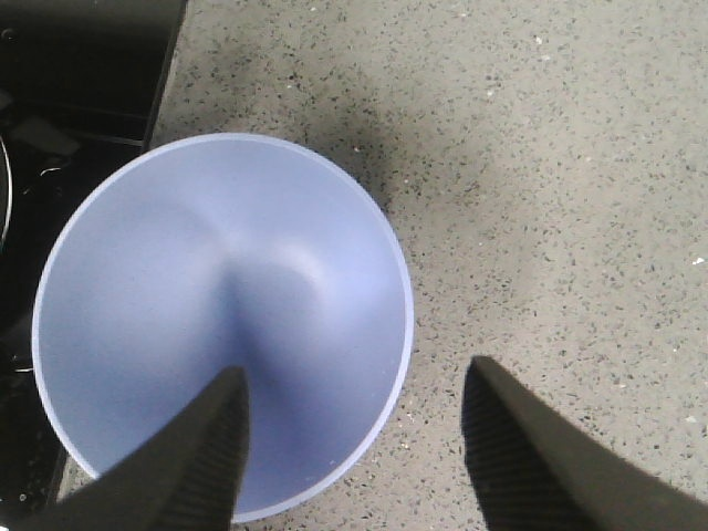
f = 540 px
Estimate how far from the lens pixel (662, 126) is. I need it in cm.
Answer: about 28.6 cm
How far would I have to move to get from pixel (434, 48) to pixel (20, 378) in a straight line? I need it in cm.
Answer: about 28.1 cm
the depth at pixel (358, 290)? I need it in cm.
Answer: about 25.5 cm
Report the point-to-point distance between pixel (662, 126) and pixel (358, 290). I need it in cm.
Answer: about 18.2 cm
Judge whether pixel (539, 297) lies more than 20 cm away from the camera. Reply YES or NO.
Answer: YES
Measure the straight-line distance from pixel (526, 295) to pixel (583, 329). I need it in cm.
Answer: about 3.1 cm
